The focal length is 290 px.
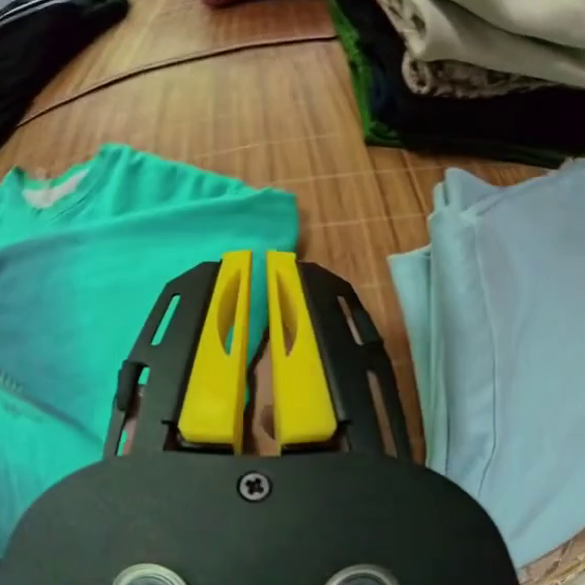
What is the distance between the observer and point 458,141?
1.106 ft

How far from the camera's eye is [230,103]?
411 mm

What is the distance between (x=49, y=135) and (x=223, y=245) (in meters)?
0.57

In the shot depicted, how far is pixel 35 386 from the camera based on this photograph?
32.0 cm

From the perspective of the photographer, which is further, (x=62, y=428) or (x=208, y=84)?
(x=208, y=84)

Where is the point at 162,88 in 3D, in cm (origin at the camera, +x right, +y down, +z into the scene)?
(-24.8, -39.7, 43.3)

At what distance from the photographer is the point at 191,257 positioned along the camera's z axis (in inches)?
12.71

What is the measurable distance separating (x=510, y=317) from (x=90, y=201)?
0.59 metres

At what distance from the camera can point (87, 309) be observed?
333mm

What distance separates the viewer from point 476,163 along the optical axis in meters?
0.37

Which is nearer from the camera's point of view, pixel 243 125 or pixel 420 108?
pixel 420 108

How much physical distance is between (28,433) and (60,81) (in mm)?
873

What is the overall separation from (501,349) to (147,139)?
0.57m

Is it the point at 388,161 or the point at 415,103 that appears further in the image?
the point at 388,161

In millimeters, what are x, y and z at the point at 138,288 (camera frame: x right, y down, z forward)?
(-196, -3, 332)

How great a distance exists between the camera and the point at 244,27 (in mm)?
458

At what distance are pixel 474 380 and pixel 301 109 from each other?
43.2 centimetres

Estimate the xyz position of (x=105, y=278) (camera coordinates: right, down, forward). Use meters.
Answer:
(-0.256, -0.016, 0.340)

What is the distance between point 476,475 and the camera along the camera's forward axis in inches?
8.51

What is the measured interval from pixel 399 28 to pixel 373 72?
11.5cm

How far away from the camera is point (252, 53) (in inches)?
17.18
